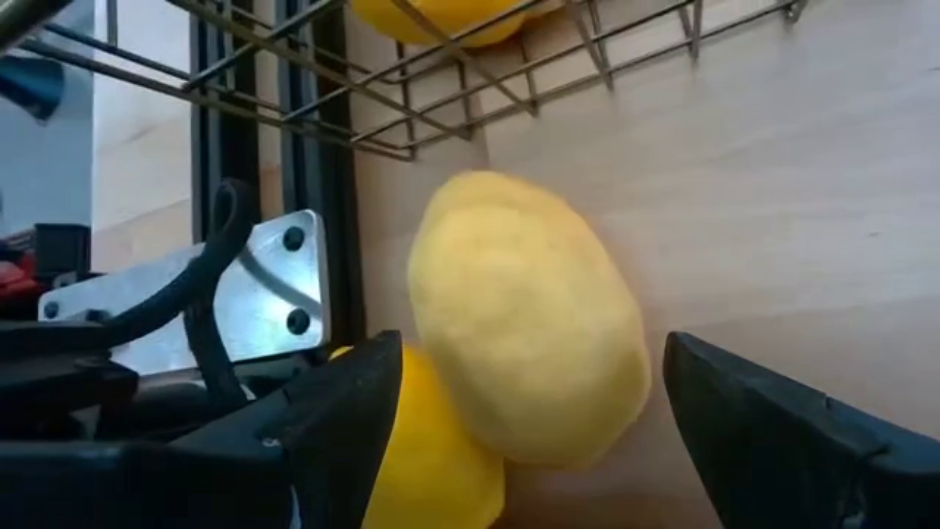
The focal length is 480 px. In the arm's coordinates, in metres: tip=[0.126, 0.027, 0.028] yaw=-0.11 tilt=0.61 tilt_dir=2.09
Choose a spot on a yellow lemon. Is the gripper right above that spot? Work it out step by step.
Yellow lemon: pixel (530, 338)
Spot straight below the gripper: (525, 351)
Offset right in the picture ~ 0.002 m
Offset up in the picture ~ 0.003 m
Picture right, in the arm's axes = (cos(yaw), sin(yaw)) = (cos(-0.11), sin(-0.11)) = (0.994, -0.110)
Picture up, in the arm's axes = (-sin(yaw), cos(yaw)) = (0.110, 0.994)
Move = offset right * picture right + offset up * picture up = 0.002 * (0.994, -0.110) + 0.003 * (0.110, 0.994) = (0.002, 0.003) m
Target = tip + move = (0.126, 0.027) + (0.002, 0.003) = (0.128, 0.030) m
Length of the move = sqrt(0.002**2 + 0.003**2) = 0.004 m
Lined up (within 0.02 m)? 0.004 < 0.02, so yes
